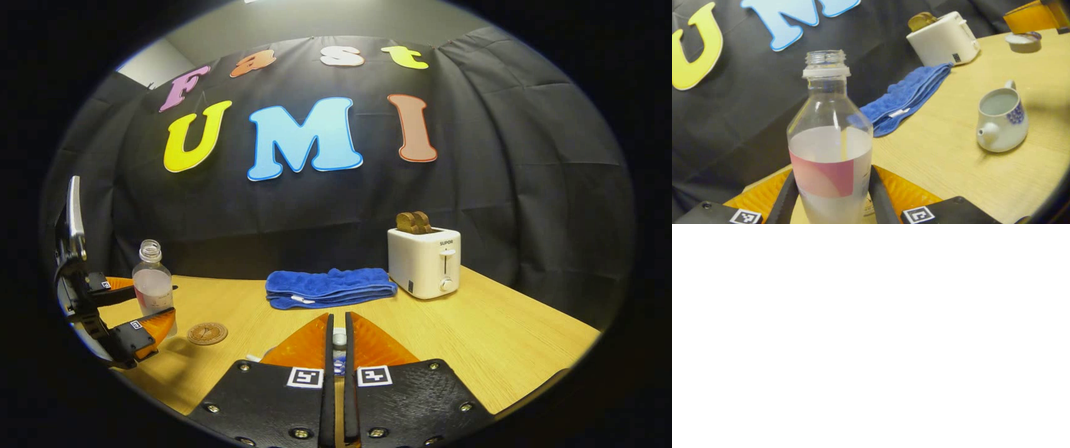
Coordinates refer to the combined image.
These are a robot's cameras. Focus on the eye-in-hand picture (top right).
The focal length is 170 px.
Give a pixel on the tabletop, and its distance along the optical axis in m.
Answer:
[957,152], 0.247 m

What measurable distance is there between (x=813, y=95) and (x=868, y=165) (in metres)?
0.07

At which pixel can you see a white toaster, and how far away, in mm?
(943,40), 470 mm

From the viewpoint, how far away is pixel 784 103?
50.1 cm

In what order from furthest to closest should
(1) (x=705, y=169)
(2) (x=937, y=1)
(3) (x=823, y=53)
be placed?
(2) (x=937, y=1) → (1) (x=705, y=169) → (3) (x=823, y=53)

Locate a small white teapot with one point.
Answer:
(1002,117)

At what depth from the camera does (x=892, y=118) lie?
0.45 m

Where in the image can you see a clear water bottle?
(831, 152)

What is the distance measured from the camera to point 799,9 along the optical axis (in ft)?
1.48

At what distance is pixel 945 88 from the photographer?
468 mm

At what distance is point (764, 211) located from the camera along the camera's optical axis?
67 millimetres

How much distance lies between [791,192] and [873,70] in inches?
21.53

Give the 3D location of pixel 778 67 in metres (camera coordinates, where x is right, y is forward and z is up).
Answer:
(-0.295, 0.477, 0.164)

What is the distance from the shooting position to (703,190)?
0.40 metres

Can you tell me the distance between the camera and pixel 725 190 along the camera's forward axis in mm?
450

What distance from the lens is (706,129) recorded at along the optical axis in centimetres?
39.9

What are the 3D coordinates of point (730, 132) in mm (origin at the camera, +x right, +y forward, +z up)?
(-474, 440, -97)

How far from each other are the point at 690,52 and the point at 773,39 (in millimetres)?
372

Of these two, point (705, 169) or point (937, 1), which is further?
point (937, 1)

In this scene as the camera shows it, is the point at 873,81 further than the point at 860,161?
Yes

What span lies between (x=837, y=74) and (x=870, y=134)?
0.05 meters

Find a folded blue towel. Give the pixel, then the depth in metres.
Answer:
(905,98), 0.493 metres
